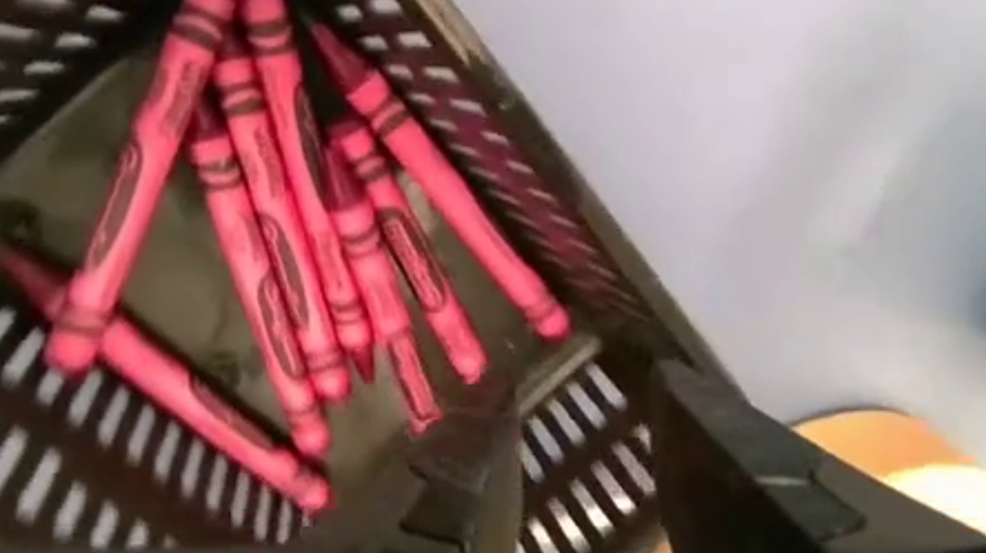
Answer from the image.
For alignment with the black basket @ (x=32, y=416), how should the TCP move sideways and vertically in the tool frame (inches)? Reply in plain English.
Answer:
3.9 inches to the left and 0.5 inches down, then it's aligned.
